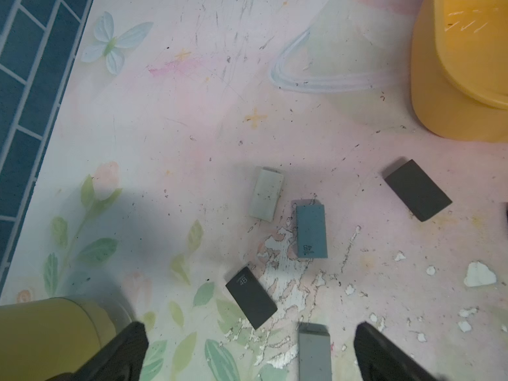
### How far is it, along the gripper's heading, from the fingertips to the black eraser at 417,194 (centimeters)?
9.9 centimeters

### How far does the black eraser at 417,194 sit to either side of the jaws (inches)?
Right by 5.4 inches

